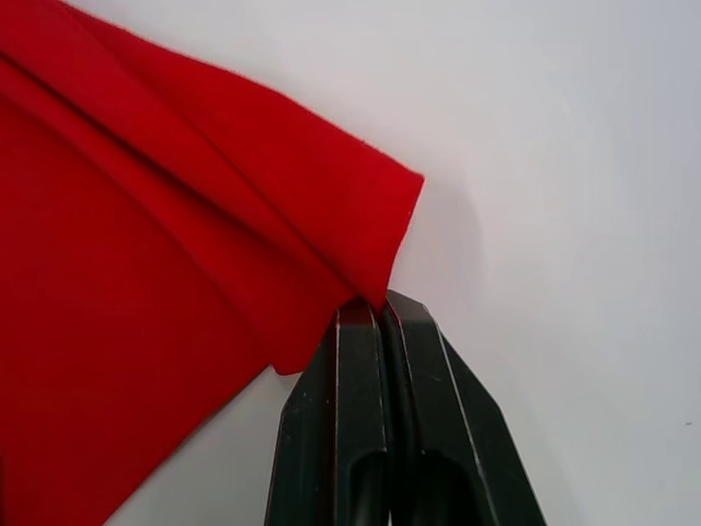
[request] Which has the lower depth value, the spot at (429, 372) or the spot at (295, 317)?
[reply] The spot at (429, 372), I think.
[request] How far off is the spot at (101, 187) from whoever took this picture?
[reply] 103 millimetres, roughly.
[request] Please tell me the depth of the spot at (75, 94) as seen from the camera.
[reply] 104 millimetres or so.
